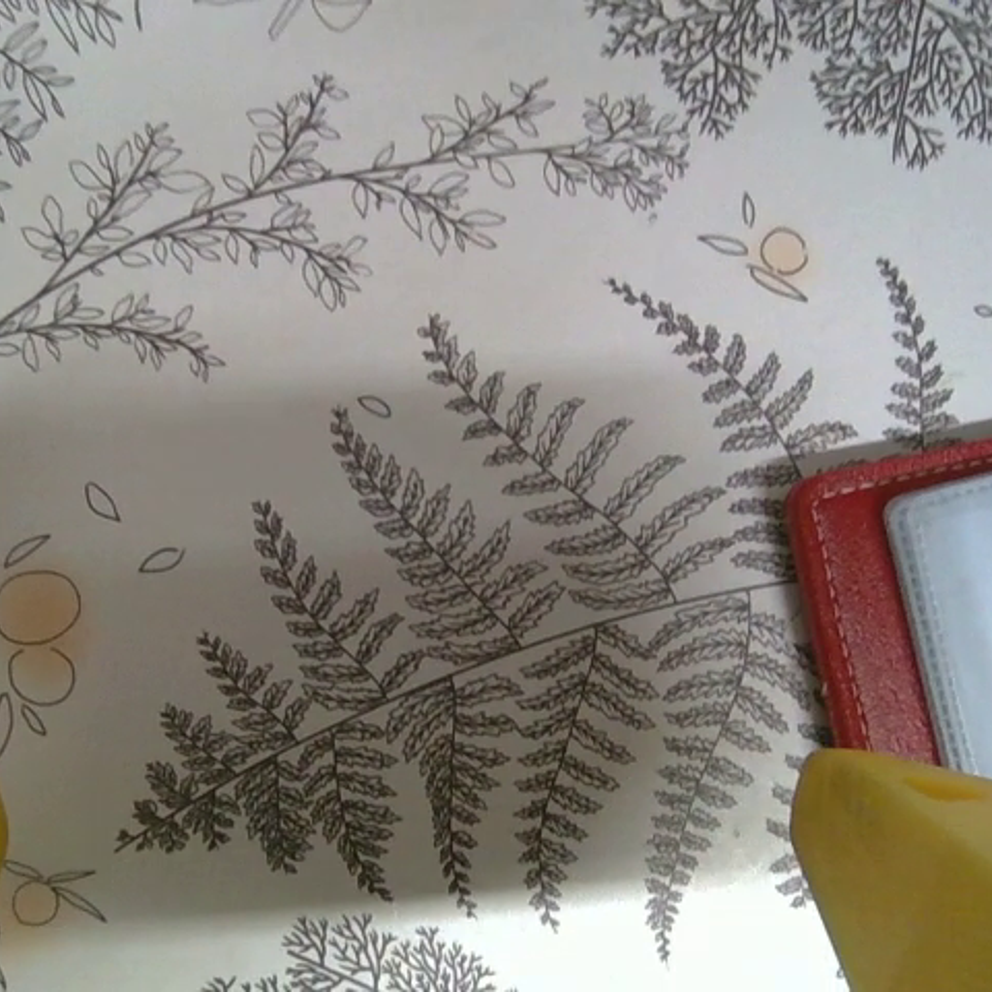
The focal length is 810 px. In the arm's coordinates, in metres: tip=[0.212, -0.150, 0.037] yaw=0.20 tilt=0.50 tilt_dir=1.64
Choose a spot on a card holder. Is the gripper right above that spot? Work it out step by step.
Card holder: pixel (964, 538)
Going straight down, the gripper lands at: (386, 735)
Error right in the picture ~ 0.084 m
Error up in the picture ~ 0.029 m
Picture right, in the arm's axes = (cos(yaw), sin(yaw)) = (cos(0.20), sin(0.20)) = (0.980, 0.199)
Picture up, in the arm's axes = (-sin(yaw), cos(yaw)) = (-0.199, 0.980)
Move = error right * picture right + error up * picture up = 0.084 * (0.980, 0.199) + 0.029 * (-0.199, 0.980) = (0.077, 0.045) m
Goal = tip + move = (0.212, -0.150) + (0.077, 0.045) = (0.289, -0.105) m
Distance to move = sqrt(0.077**2 + 0.045**2) = 0.089 m
Lined up (within 0.02 m)? 0.089 >= 0.02, so no
